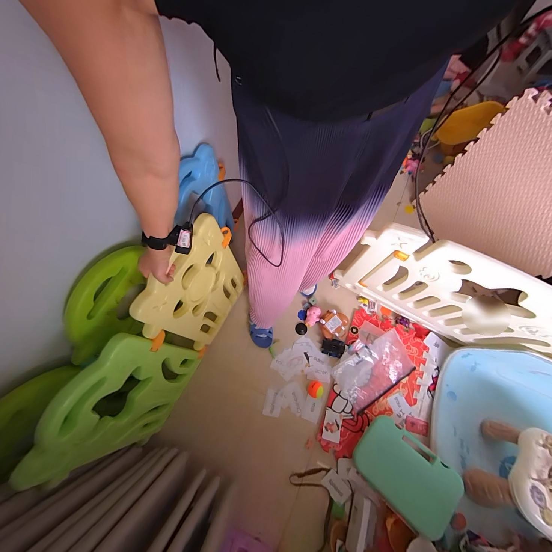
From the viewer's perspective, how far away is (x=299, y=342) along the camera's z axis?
1.111 m

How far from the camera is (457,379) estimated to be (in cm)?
103.1

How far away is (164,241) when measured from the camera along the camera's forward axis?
0.499 metres

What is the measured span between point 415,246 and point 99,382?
0.867m

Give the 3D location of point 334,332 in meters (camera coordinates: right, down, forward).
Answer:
(0.266, 0.257, 1.085)

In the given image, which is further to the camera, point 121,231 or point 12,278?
point 121,231

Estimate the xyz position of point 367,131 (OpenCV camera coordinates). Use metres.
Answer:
(0.135, -0.211, 0.350)

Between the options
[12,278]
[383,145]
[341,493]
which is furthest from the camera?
[341,493]

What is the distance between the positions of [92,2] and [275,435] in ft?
3.850

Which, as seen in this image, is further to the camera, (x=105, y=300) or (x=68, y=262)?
(x=105, y=300)

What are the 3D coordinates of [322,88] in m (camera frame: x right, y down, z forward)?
(0.058, -0.234, 0.298)

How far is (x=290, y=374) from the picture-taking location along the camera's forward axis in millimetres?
1060

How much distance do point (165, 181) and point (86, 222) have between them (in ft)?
1.101

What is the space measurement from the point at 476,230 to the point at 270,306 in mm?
1018

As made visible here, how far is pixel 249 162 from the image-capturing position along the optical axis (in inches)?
20.83

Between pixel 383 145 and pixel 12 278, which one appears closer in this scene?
pixel 383 145

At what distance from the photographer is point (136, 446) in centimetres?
86.7

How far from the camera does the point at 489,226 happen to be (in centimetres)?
106.2

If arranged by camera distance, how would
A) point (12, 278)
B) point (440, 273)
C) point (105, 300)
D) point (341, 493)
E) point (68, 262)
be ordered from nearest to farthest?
point (12, 278) < point (68, 262) < point (105, 300) < point (440, 273) < point (341, 493)

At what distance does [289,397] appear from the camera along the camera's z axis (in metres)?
1.023

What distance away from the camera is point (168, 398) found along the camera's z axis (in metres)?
0.918

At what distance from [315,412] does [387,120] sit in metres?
1.027

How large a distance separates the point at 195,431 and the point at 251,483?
0.926ft
